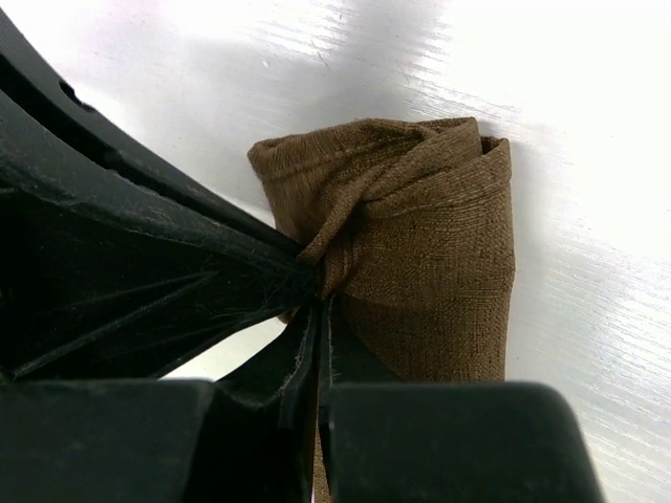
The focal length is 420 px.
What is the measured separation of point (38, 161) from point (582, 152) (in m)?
0.13

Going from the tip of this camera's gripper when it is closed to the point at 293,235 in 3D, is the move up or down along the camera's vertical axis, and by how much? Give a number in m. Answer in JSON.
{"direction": "up", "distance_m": 0.026}

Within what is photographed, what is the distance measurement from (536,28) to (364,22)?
2.02 inches

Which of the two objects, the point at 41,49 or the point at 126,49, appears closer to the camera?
the point at 126,49

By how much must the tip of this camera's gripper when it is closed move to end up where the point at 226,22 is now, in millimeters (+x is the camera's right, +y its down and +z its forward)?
(-36, -106, 5)

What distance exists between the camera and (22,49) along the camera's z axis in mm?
86

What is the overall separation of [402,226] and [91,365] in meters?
0.09

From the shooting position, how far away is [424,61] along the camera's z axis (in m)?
0.13

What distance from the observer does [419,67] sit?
128 mm

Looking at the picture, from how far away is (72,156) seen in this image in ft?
0.26

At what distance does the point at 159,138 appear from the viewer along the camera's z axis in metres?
0.19

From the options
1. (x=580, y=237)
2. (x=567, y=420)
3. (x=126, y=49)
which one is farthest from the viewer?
(x=126, y=49)

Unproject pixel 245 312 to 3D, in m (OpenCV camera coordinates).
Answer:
(-0.026, 0.017, 0.119)

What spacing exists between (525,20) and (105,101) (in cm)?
18.4

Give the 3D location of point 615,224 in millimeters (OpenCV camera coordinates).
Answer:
(79, -8, 116)

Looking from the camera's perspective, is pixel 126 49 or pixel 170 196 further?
pixel 126 49

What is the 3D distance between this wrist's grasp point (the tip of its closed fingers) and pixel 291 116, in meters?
0.07

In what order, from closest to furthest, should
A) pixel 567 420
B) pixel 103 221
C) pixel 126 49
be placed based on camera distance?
pixel 567 420, pixel 103 221, pixel 126 49

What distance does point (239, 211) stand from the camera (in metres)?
0.12

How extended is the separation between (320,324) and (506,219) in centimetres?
6.0

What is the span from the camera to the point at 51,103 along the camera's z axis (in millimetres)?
83

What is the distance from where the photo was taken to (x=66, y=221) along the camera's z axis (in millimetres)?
79

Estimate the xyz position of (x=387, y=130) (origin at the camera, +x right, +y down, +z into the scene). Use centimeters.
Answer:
(1.4, -3.6, 11.9)

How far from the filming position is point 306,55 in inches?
5.65

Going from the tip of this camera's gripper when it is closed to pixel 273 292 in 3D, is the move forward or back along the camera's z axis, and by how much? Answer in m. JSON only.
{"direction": "back", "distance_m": 0.029}

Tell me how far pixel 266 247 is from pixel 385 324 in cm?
4.7
